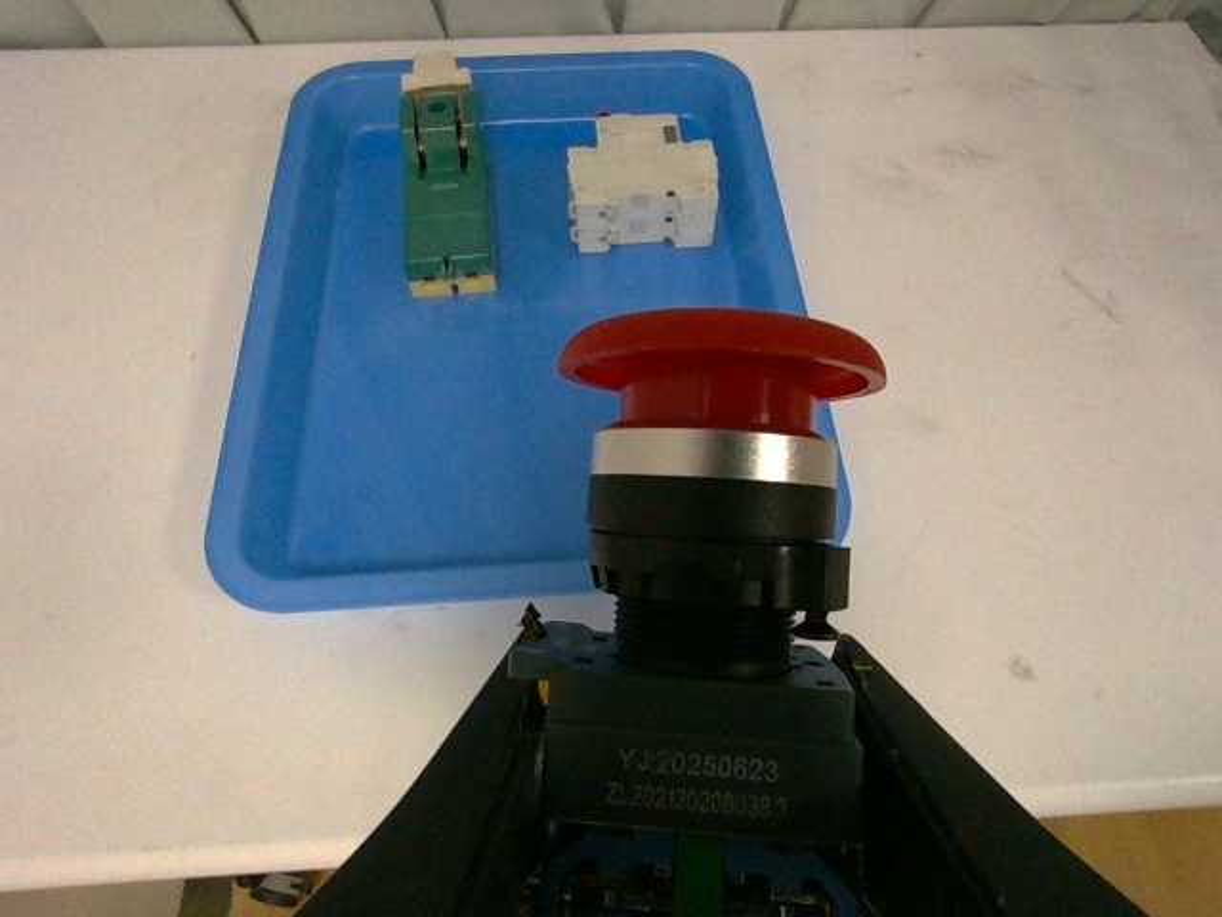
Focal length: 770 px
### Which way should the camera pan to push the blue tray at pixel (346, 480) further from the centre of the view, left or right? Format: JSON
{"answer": "right"}

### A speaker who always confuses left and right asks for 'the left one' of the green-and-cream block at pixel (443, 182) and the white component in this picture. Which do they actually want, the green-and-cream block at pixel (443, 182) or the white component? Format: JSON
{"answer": "the white component"}

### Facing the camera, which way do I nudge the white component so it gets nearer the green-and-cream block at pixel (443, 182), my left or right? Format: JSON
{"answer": "right"}

